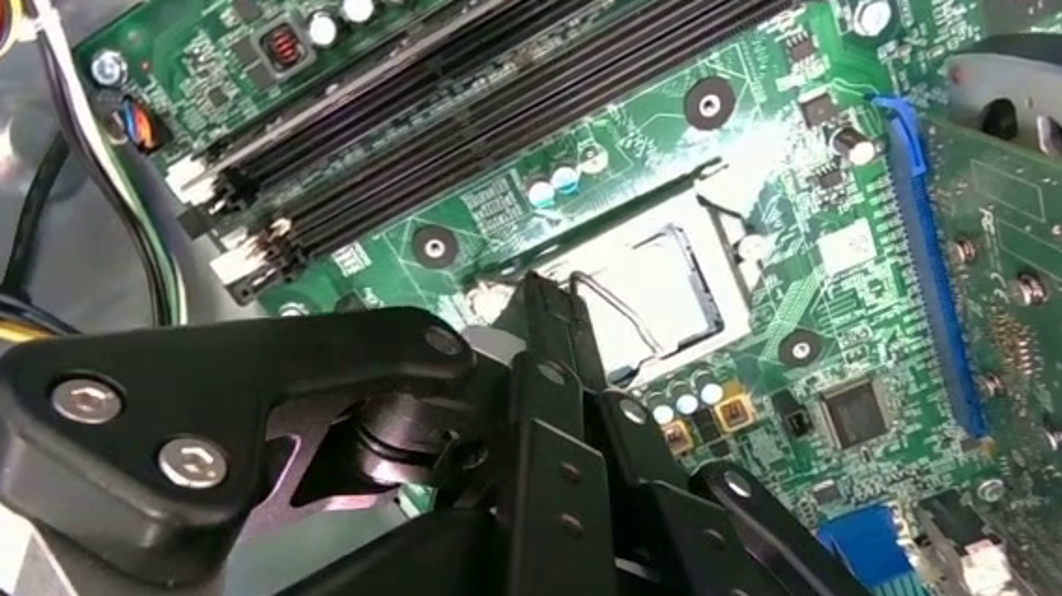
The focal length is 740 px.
Query: Suppose the chip at [857, 417] gets bumped rightward in the photo. Does that move it toward the centre?
Result: no
Query: Would the motherboard at [696, 124] mostly fit inside a crop of the image's left half?
Result: no
